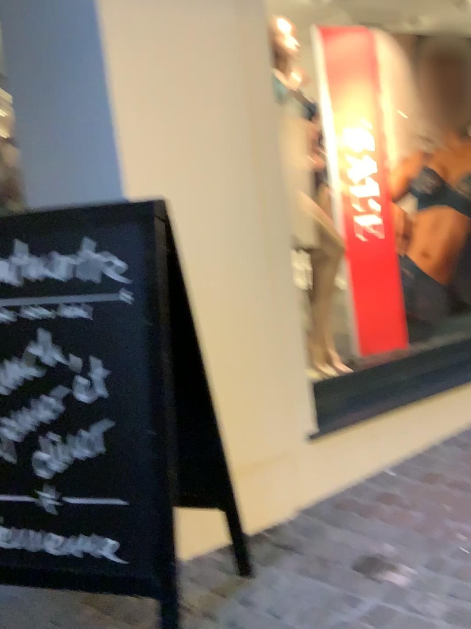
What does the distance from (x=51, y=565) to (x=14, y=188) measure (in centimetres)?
215

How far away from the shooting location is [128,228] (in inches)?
71.0

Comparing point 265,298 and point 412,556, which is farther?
point 265,298

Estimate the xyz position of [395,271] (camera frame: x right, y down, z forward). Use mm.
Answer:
(924, -247, 4086)

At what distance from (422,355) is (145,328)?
6.37 ft

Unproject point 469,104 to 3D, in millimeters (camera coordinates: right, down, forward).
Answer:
(1461, -1311, 4378)

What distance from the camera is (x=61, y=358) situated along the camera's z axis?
1877mm

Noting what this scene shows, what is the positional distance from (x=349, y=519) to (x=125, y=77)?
1.71m

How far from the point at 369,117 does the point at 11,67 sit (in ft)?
6.29

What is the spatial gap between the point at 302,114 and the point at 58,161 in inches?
53.6

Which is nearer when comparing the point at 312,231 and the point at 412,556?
the point at 412,556

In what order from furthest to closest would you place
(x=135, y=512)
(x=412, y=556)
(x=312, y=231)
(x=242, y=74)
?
(x=312, y=231) → (x=242, y=74) → (x=412, y=556) → (x=135, y=512)

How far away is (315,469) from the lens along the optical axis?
9.22 feet

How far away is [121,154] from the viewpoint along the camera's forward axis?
2.29 m

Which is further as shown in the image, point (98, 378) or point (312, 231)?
point (312, 231)

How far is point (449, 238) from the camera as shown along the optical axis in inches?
169

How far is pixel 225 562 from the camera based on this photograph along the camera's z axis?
2.40m

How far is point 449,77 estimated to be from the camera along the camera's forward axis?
14.1ft

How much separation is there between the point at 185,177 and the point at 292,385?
89 centimetres

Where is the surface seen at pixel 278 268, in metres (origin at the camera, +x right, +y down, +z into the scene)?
(0.16, -0.17, 2.65)

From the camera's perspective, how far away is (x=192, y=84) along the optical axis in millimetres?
2416

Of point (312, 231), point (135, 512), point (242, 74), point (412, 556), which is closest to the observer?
point (135, 512)

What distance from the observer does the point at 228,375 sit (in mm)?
2542
